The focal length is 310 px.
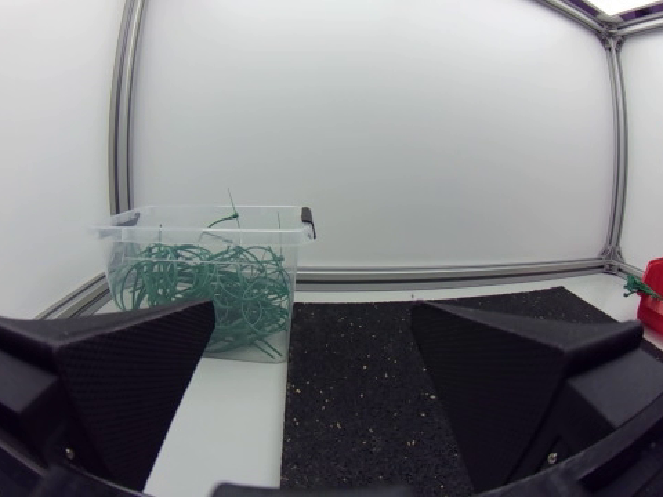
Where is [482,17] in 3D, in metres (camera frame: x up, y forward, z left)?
(0.530, 0.524, -0.370)

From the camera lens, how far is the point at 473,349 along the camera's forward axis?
6.8 cm

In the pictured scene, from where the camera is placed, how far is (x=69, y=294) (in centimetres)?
39.4

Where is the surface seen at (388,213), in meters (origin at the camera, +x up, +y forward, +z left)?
(0.071, 0.635, -0.118)

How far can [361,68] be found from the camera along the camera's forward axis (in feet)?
1.790

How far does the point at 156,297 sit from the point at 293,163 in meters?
0.368

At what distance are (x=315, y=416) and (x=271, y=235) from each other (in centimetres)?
18.5

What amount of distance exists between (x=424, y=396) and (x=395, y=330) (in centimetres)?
14.9

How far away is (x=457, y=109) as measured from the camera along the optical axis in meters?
0.586

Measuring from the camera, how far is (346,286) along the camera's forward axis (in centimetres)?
61.9

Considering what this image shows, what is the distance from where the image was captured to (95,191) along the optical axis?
0.474 m

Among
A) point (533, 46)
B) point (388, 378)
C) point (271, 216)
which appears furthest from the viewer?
point (533, 46)

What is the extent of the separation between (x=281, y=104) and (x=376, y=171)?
0.232m

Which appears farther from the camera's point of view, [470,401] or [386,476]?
[386,476]

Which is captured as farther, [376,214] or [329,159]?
[376,214]

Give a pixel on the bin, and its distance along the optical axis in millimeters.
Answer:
[207,269], 322 millimeters

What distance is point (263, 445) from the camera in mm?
242

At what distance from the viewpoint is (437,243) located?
2.179 ft
